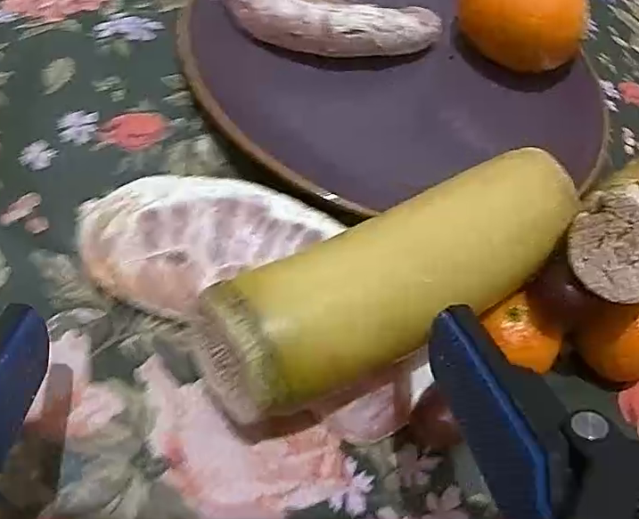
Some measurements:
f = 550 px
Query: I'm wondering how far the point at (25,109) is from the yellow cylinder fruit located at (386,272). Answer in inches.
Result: Best guess: 5.8 inches.
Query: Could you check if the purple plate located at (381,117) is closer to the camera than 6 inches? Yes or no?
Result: No.
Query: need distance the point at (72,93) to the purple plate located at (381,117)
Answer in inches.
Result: Best guess: 4.9 inches.
